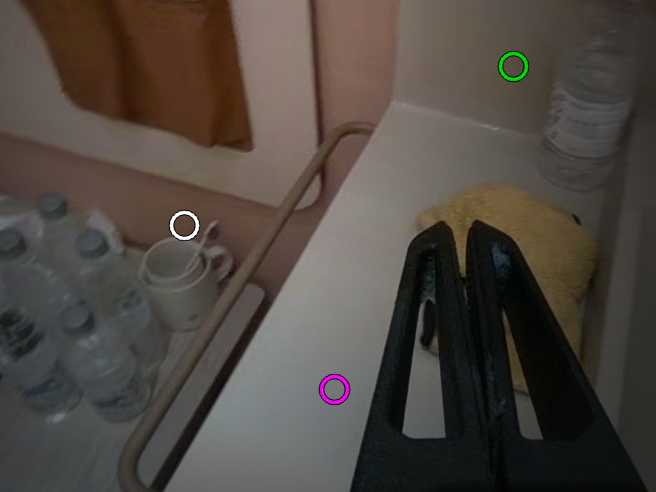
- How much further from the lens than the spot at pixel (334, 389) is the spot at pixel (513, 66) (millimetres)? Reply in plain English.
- I'd say 147 millimeters.
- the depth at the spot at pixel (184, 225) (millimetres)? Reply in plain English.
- Estimated at 1004 millimeters.
